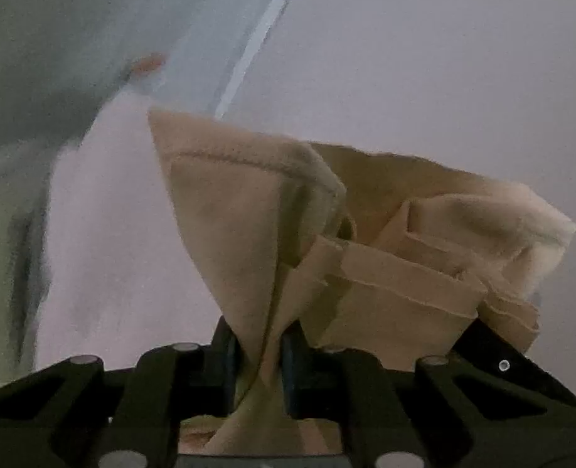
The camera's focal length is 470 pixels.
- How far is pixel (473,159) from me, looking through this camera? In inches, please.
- 14.7 in
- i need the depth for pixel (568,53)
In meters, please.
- 0.307 m
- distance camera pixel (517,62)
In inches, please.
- 13.4 in
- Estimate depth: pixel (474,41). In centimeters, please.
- 36.7 cm
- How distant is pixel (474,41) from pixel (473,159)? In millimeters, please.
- 107 mm
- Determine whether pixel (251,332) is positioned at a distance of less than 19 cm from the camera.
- yes
